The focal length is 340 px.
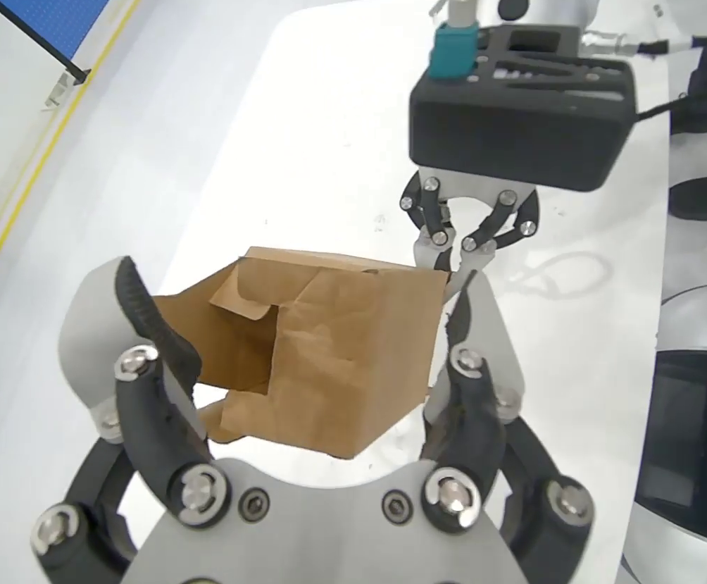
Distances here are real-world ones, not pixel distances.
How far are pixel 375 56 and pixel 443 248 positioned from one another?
0.43 metres

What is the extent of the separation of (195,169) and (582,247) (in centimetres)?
163.5

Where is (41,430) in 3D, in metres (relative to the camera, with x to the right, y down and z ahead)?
(-1.413, 0.640, 1.375)

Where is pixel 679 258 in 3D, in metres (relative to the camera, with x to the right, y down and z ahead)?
(0.827, -0.083, 0.872)

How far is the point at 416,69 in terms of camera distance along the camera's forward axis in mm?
464

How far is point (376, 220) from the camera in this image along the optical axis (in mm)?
423

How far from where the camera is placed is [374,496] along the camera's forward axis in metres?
0.06

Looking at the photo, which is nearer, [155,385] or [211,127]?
[155,385]

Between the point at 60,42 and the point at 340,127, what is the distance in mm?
2880

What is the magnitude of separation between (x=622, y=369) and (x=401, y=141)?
0.34m

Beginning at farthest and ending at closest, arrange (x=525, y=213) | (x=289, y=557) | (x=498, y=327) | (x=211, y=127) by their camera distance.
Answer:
(x=211, y=127)
(x=525, y=213)
(x=498, y=327)
(x=289, y=557)

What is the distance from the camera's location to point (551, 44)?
0.460 ft

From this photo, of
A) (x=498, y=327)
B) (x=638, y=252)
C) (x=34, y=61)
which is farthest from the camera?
(x=34, y=61)

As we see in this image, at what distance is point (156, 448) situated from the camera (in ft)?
0.22

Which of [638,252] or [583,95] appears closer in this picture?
[583,95]

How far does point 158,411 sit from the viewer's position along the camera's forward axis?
72 mm

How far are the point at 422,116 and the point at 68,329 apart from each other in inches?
4.92

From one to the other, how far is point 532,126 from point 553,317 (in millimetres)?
286

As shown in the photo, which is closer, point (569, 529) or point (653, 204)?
point (569, 529)

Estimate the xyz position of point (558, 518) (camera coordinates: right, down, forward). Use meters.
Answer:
(0.042, 0.046, 0.072)

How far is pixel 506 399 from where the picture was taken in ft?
0.29

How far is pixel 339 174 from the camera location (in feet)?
1.50

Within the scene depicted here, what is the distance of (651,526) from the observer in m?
0.55
